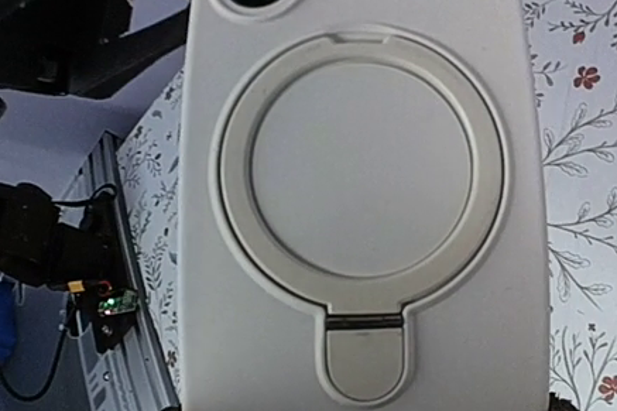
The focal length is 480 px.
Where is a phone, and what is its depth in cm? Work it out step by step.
Location: (366, 310)
Edge pixels: (181, 199), (542, 199)
Apparent span = 542 - 181 = 361 px
Physical span: about 7.1 cm
Depth = focal length * physical span / apparent span = 480 * 7.1 / 361 = 9.4 cm
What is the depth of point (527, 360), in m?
0.086
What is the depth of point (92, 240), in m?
0.452
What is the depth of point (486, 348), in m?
0.086
